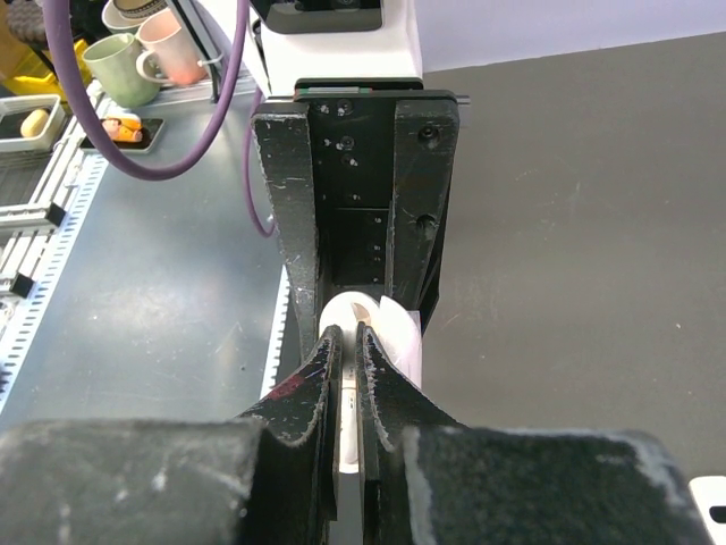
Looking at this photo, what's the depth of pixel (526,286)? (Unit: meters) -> Pixel (526,286) is at a depth of 0.472 m.
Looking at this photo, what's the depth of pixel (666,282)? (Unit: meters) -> Pixel (666,282) is at a depth of 0.441 m.
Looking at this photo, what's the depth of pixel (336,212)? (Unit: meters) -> Pixel (336,212) is at a depth of 0.196 m.
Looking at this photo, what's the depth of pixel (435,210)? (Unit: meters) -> Pixel (435,210) is at a depth of 0.166 m.
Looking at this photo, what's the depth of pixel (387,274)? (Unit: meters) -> Pixel (387,274) is at a depth of 0.178 m.
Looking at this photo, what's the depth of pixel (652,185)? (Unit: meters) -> Pixel (652,185) is at a depth of 0.493 m.
